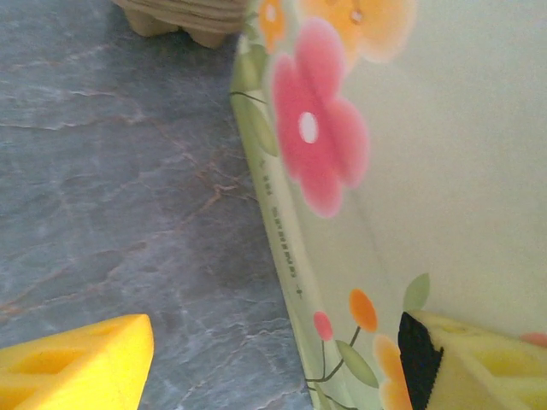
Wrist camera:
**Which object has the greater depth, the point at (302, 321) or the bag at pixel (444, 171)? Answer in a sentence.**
Out of the point at (302, 321) and the bag at pixel (444, 171), the one further from the camera is the point at (302, 321).

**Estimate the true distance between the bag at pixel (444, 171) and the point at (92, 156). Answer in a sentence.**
In the real scene, the bag at pixel (444, 171) and the point at (92, 156) are separated by 18.4cm, point to point.

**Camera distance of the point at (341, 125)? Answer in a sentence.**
The camera is separated from the point at (341, 125) by 10.2cm.

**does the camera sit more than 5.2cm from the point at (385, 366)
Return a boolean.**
True

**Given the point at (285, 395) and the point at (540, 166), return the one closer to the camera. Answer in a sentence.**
Between the point at (285, 395) and the point at (540, 166), the one that comes first in depth is the point at (540, 166).

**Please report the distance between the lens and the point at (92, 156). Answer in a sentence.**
The point at (92, 156) appears at a camera distance of 19.3cm.

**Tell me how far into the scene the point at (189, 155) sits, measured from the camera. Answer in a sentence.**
The point at (189, 155) appears at a camera distance of 21.1cm.

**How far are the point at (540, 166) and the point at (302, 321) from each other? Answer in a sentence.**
The distance of the point at (540, 166) from the point at (302, 321) is about 13.8cm.

